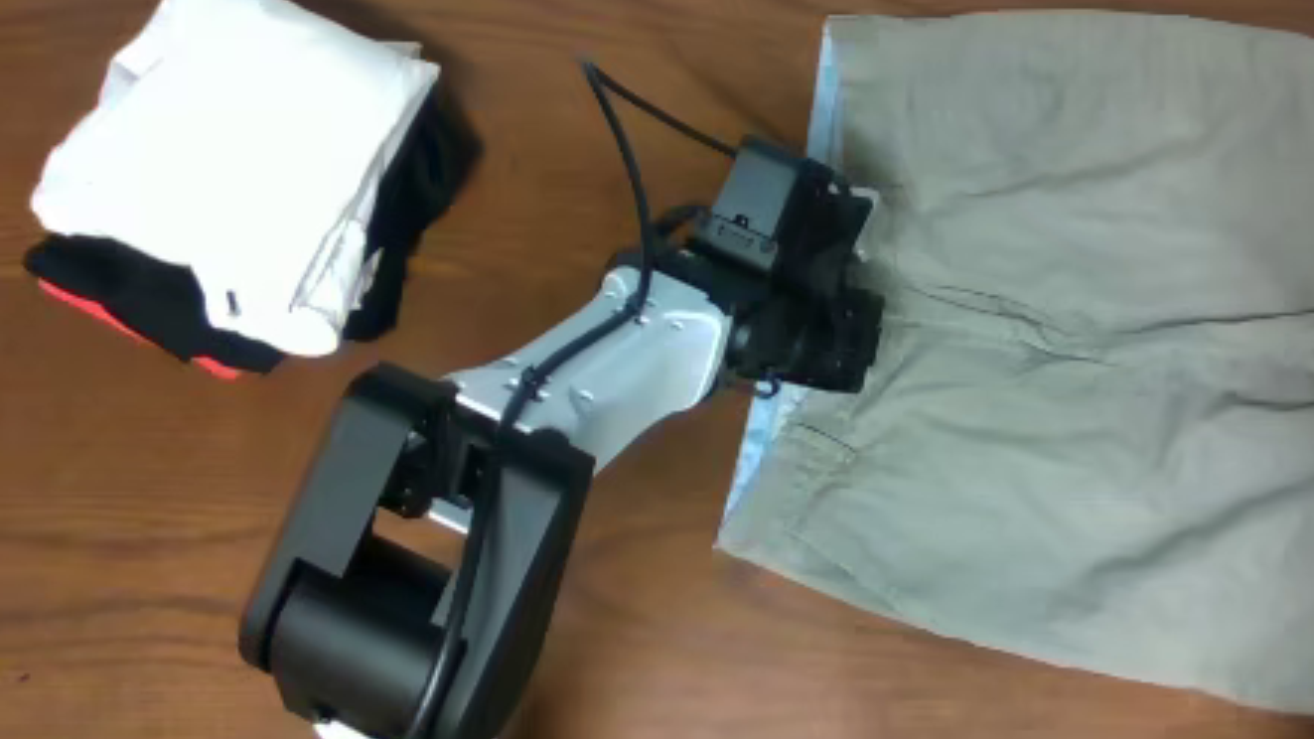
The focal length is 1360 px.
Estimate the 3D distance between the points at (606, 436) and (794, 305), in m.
0.25
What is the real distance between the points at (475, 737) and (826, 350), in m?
0.39
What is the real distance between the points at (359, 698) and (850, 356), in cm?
40.7
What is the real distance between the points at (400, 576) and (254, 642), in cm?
5.6
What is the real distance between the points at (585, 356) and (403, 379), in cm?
8.6
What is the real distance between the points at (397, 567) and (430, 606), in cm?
2.3
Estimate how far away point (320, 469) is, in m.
0.49
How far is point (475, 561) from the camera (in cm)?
47.8
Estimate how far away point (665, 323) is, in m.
0.62
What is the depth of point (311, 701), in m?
0.52
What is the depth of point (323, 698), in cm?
49.5
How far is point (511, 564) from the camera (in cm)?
47.6
